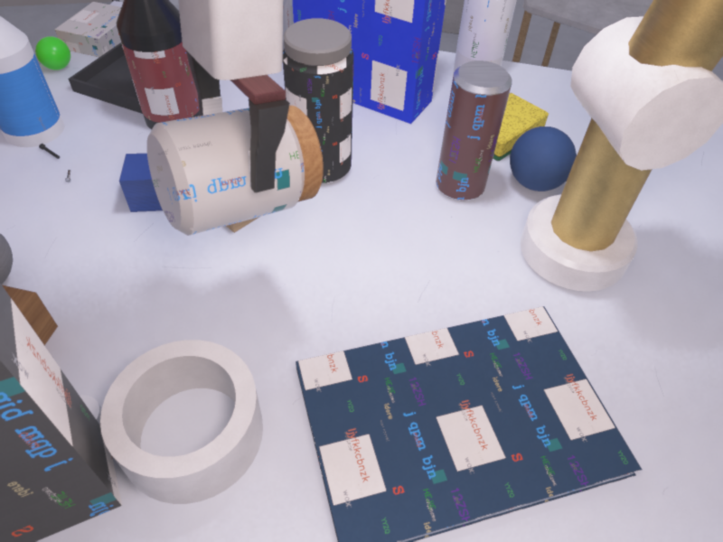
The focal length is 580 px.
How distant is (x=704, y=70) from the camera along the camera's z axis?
383mm

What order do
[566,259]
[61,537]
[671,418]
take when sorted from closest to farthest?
1. [61,537]
2. [671,418]
3. [566,259]

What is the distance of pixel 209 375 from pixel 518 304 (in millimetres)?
274

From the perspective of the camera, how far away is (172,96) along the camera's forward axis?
0.633 m

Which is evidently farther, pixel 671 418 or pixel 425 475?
pixel 671 418

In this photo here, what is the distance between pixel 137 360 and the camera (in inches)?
16.49

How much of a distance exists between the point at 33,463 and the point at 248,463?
14.2 cm

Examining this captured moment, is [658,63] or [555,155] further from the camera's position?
[555,155]

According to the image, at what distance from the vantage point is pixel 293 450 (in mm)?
429

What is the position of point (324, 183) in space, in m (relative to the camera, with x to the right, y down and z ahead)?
(-0.039, -0.093, 0.621)

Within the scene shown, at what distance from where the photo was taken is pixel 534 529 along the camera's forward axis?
39.7 centimetres

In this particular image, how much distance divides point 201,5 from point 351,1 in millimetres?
349

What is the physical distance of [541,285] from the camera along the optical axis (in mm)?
539

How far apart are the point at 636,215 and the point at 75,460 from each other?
0.551 m

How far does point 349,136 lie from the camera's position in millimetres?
591

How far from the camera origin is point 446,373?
1.512 ft

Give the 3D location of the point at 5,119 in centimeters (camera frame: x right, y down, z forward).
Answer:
(-37.8, -16.1, 61.8)
